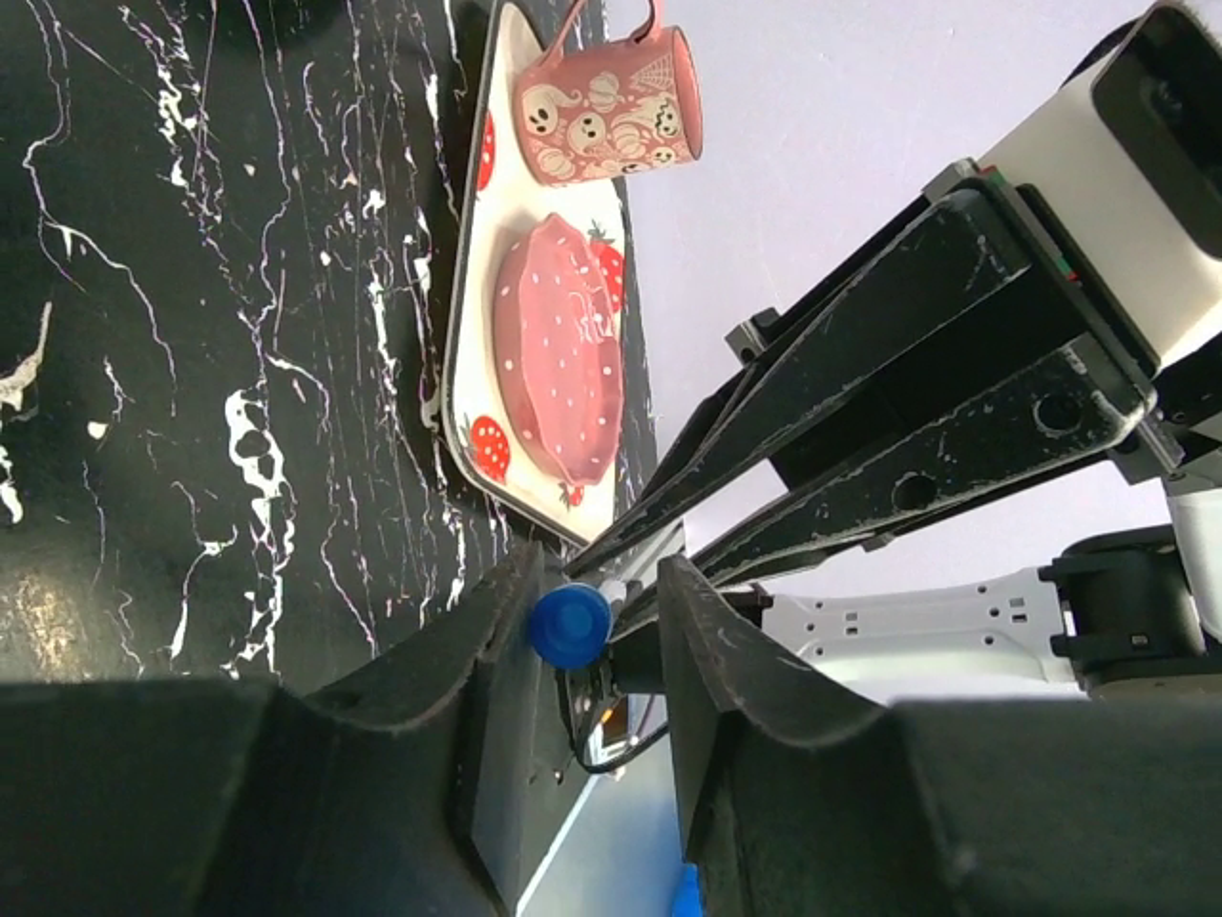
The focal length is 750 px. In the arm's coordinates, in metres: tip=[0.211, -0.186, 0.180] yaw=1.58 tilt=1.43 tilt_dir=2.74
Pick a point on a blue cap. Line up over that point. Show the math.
Blue cap: at (569, 619)
Spot straight below the gripper: (19, 584)
Gap right in the image ≈ -0.025 m, after correcting for the viewing angle (in raw pixels, the point is right of the landing spot)
Gap up in the image ≈ -0.013 m
Image right, in the arm's axes = (cos(yaw), sin(yaw)) = (cos(1.58), sin(1.58)) = (-0.009, 1.000)
Image up, in the arm's axes = (-sin(yaw), cos(yaw)) = (-1.000, -0.009)
Move = gap right × image right + gap up × image up = -0.025 × (-0.009, 1.000) + (-0.013) × (-1.000, -0.009) = (0.013, -0.025) m
Target = tip + move = (0.211, -0.186) + (0.013, -0.025) = (0.224, -0.211) m
Length of the move = √(0.013² + (-0.025)²) = 0.028 m
Already lined up (within 0.02 m)? 0.028 ≥ 0.02, so no
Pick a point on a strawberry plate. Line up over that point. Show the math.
Strawberry plate: at (554, 329)
Spot straight below the gripper: (19, 584)
Gap right in the image ≈ 0.314 m
Gap up in the image ≈ 0.220 m
Image right, in the arm's axes = (cos(yaw), sin(yaw)) = (cos(1.58), sin(1.58)) = (-0.009, 1.000)
Image up, in the arm's axes = (-sin(yaw), cos(yaw)) = (-1.000, -0.009)
Move = gap right × image right + gap up × image up = 0.314 × (-0.009, 1.000) + 0.220 × (-1.000, -0.009) = (-0.223, 0.312) m
Target = tip + move = (0.211, -0.186) + (-0.223, 0.312) = (-0.012, 0.126) m
Length of the move = √((-0.223)² + 0.312²) = 0.384 m
Already lined up (within 0.02 m)? 0.384 ≥ 0.02, so no
